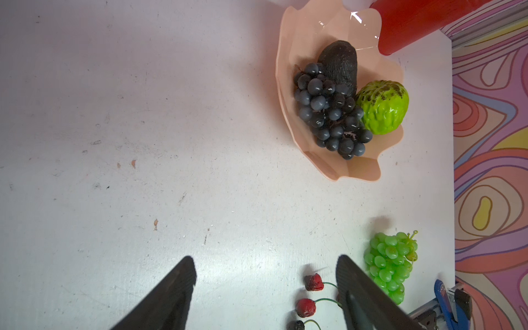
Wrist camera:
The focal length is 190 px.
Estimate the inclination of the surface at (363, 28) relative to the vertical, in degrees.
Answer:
~40 deg
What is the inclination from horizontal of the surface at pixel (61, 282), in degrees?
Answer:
~0 deg
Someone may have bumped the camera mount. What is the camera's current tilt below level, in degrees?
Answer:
~63 deg
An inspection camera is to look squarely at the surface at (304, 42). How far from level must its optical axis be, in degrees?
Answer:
~51 deg
